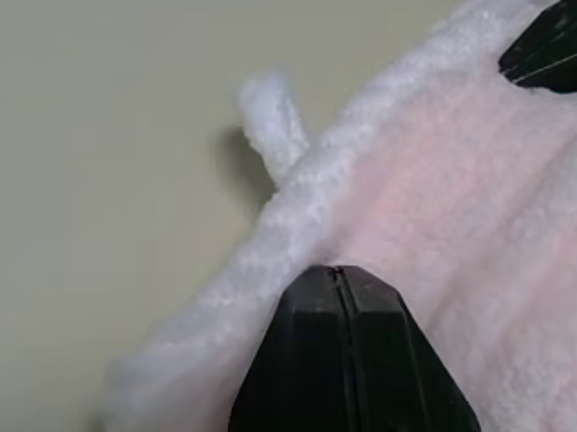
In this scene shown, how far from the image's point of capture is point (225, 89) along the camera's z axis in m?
0.17

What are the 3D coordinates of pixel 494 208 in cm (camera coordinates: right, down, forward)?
(3.6, -0.1, 12.5)

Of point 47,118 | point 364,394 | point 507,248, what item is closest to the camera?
point 364,394

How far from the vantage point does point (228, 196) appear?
5.90 inches

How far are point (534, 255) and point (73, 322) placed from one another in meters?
0.08

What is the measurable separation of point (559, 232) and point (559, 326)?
18 millimetres

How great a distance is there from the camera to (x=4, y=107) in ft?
0.55

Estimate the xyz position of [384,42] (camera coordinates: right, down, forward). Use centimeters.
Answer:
(2.4, -4.4, 18.4)

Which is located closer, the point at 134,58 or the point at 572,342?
the point at 572,342

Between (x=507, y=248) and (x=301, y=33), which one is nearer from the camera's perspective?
(x=507, y=248)

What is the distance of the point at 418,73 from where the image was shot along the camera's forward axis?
0.480 feet

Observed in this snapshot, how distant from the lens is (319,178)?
125 mm

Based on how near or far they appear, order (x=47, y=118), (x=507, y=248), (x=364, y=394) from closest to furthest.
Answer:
(x=364, y=394) < (x=507, y=248) < (x=47, y=118)

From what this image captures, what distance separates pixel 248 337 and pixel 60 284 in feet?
0.15

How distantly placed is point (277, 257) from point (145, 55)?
0.09 metres

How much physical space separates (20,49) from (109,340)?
9.2 cm

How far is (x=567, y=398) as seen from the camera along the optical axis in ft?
0.33

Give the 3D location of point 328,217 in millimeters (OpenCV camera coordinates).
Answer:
(7, 1, 121)

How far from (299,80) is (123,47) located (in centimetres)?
4.7

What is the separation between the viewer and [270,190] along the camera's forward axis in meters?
0.15

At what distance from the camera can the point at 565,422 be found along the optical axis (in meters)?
0.10

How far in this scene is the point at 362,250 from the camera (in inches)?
4.80
